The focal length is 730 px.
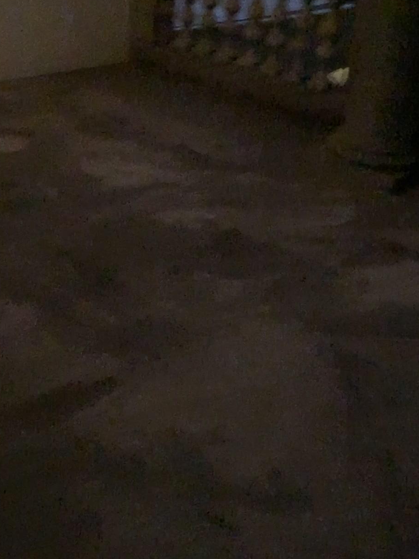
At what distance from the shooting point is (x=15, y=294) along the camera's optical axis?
2760 mm

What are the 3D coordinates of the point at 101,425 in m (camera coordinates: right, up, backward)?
(-0.32, -0.43, -2.21)

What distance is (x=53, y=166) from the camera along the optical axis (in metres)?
3.89

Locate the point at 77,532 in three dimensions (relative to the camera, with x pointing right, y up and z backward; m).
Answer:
(-0.32, -0.62, -1.86)

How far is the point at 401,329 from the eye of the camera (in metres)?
2.83

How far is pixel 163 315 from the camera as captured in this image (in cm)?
275

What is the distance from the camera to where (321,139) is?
4678mm

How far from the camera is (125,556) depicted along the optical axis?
1.82m

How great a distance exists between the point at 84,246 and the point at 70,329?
25.1 inches

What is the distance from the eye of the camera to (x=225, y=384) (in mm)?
2440

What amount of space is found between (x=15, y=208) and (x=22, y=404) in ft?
4.58

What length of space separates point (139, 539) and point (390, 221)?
2.33 m

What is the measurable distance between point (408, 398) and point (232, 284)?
87 cm

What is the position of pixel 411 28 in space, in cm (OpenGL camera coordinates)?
(108, 134, -379)

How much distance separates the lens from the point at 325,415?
7.70 feet

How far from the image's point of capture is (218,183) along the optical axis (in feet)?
12.8

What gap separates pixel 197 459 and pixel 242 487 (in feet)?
0.51

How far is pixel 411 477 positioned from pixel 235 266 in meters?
1.27
